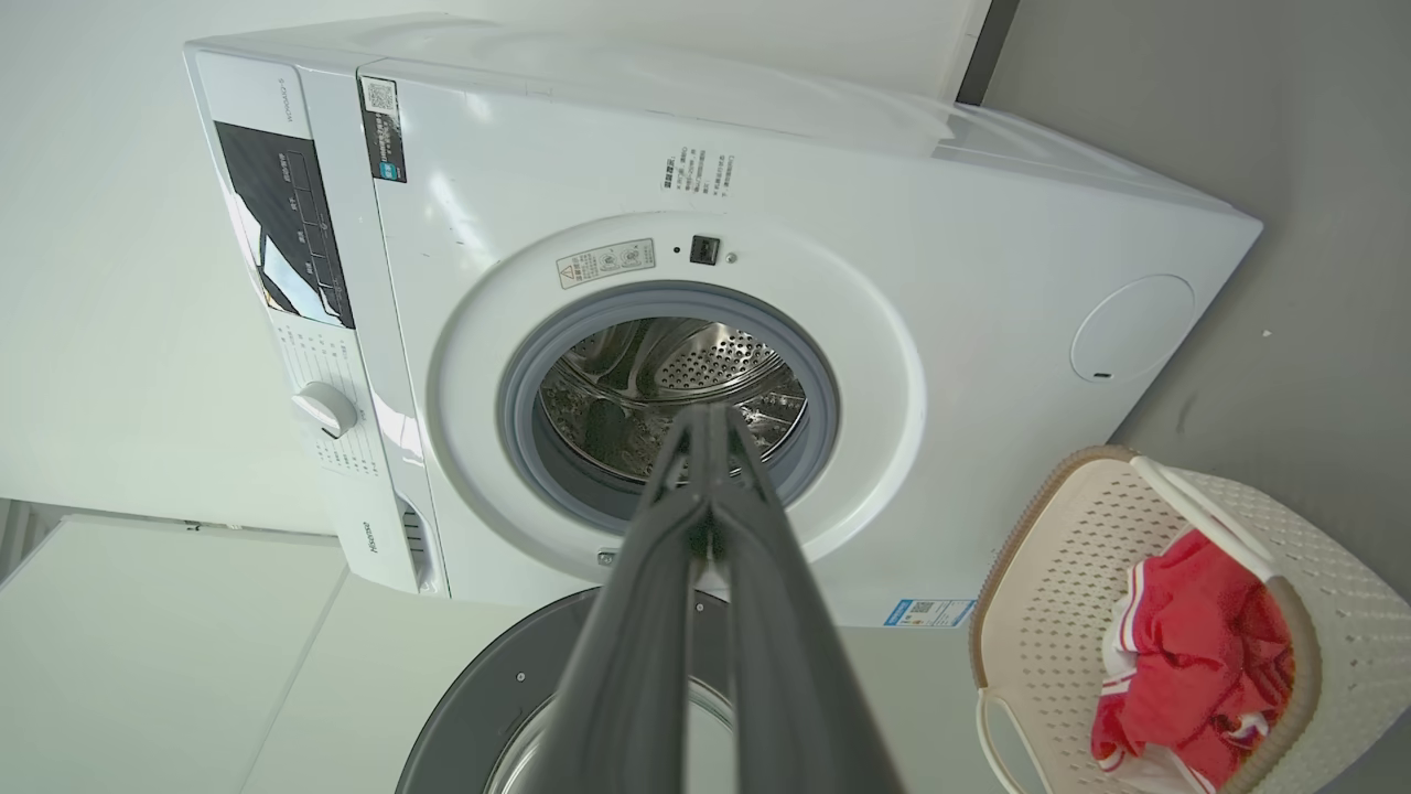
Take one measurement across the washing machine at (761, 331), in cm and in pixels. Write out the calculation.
True span ≈ 81.3 cm
Edges: (257, 295), (1165, 361)
Span in pixels = √((1165 − 257)² + (361 − 295)²) = 910 px
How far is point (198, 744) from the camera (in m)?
0.918
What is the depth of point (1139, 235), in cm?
42.3
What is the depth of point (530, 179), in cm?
38.1
